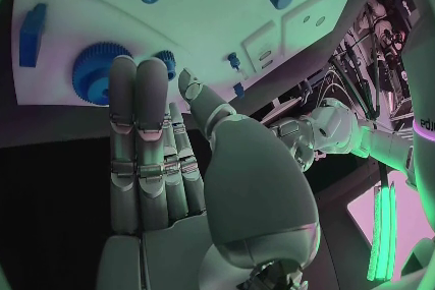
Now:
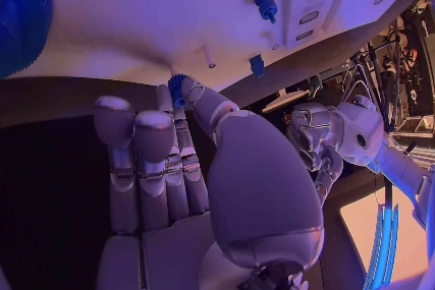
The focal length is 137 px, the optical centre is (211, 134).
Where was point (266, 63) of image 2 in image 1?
[245, 87]
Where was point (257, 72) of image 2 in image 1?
[239, 94]
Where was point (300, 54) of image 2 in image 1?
[272, 73]
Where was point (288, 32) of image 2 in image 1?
[254, 66]
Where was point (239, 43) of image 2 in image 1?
[224, 79]
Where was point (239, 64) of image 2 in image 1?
[227, 91]
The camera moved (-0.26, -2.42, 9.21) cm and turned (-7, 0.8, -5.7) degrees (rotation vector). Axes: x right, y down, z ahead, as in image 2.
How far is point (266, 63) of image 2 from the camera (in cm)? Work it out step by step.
Match in image 1: (245, 87)
Lens distortion: too large to triangulate
Estimated depth ≈ 21.7 cm
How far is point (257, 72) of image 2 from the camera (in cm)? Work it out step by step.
Match in image 1: (239, 94)
Lens distortion: too large to triangulate
Estimated depth ≈ 18.3 cm
